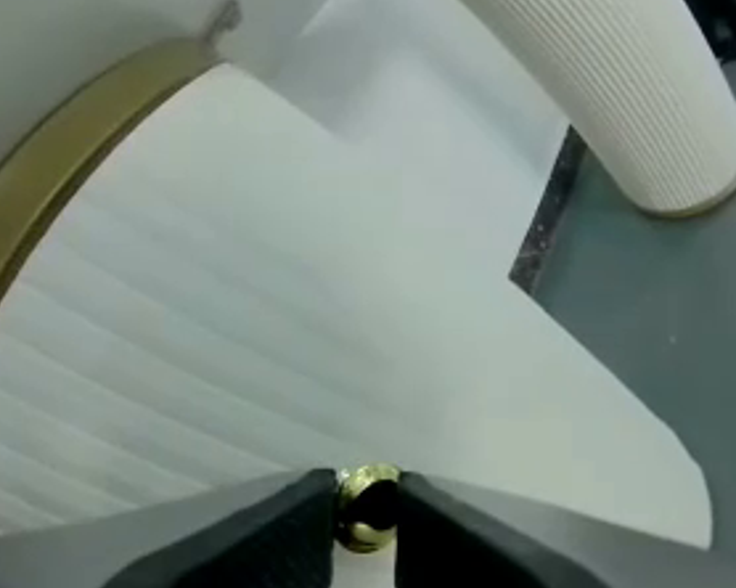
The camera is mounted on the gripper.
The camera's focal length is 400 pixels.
Compared with the spot at pixel (623, 258), is the white ribbed leg at pixel (586, 14) closer to the camera? Reply YES or NO.
=> YES
the depth at the spot at pixel (549, 56)? Answer in a sentence.
=> From the viewpoint of this photo, the spot at pixel (549, 56) is 527 mm away.
Under 1000 mm from the camera, the spot at pixel (589, 96)? Reply YES or NO.
=> YES
Is the spot at pixel (578, 194) farther from the camera than the spot at pixel (324, 72)? Reply YES or NO.
=> YES
is the spot at pixel (679, 162) closer than 1400 mm to the camera
Reply YES or NO.
=> YES
For the log: distance between the spot at pixel (589, 96) and the white ribbed leg at pixel (586, 14)? Answer in a sentence.
=> Taking depth into account, the spot at pixel (589, 96) and the white ribbed leg at pixel (586, 14) are 138 mm apart.
If I'm looking through this camera, how far away is the spot at pixel (684, 284)? Answer in a sentence.
=> From the lens, the spot at pixel (684, 284) is about 592 mm away.
